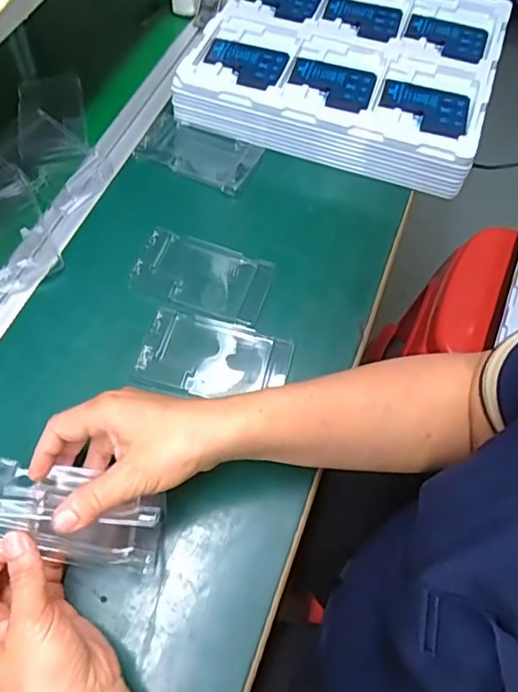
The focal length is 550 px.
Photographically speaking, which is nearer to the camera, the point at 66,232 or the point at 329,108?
the point at 66,232

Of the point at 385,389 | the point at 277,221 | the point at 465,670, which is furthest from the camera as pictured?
the point at 277,221

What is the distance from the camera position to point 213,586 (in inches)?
15.76

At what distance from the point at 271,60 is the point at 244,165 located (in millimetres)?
116

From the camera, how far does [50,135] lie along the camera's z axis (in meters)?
0.567

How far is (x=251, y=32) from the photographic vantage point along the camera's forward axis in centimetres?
63.6

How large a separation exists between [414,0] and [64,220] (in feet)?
1.602

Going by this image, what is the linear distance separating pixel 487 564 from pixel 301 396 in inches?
6.16

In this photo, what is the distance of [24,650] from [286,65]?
58.9 cm

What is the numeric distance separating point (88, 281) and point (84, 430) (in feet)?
0.633

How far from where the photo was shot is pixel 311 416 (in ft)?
1.245

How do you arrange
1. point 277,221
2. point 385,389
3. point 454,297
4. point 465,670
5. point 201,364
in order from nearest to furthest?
point 465,670
point 385,389
point 201,364
point 277,221
point 454,297

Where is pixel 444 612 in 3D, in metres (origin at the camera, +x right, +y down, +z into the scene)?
(0.082, 0.120, 0.265)

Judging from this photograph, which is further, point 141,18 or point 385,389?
point 141,18

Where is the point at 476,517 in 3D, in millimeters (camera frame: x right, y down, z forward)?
(100, 79, 273)

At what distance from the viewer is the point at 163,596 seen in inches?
15.56

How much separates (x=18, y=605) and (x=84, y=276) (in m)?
0.295

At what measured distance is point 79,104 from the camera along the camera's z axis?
0.627 meters

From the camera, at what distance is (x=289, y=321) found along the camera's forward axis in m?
0.513

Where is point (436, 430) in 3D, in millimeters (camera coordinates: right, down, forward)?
(122, 58, 406)

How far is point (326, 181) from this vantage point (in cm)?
61.9

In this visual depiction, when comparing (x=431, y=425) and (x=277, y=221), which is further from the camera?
(x=277, y=221)

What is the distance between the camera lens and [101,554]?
34.1 centimetres
